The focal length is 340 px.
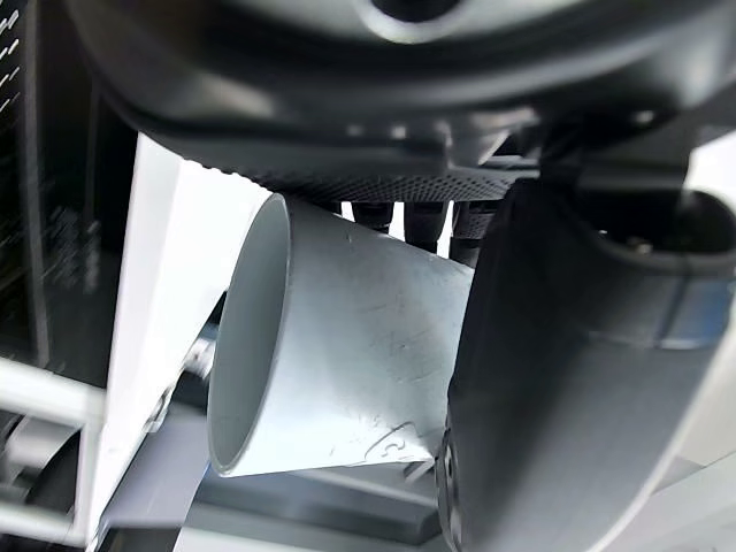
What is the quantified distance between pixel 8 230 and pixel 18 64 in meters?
0.20

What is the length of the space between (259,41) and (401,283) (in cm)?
6.6

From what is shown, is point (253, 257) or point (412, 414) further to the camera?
point (253, 257)

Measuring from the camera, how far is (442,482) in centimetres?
9.3

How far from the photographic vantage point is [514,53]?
4.1 cm

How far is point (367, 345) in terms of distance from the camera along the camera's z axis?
0.286 ft

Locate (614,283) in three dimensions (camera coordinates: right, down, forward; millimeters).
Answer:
(30, -1, 44)

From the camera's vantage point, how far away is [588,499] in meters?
0.06

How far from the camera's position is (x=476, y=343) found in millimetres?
67

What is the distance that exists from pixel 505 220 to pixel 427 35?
2.9 centimetres

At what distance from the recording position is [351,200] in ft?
0.32

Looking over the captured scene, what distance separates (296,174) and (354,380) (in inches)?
1.98

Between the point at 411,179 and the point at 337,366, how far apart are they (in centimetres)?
4.6

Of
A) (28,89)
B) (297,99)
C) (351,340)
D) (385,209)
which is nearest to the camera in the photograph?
(297,99)

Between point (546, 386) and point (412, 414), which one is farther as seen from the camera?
point (412, 414)

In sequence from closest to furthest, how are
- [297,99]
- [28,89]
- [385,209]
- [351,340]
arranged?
[297,99] → [351,340] → [385,209] → [28,89]

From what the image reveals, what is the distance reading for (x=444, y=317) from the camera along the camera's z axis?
0.10 meters

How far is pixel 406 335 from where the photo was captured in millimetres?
93

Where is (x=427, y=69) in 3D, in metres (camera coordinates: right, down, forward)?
(0.005, -0.028, 0.043)

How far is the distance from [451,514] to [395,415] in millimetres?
27

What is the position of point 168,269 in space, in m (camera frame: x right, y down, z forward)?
(-0.273, -0.029, 0.436)

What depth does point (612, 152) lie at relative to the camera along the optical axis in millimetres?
46
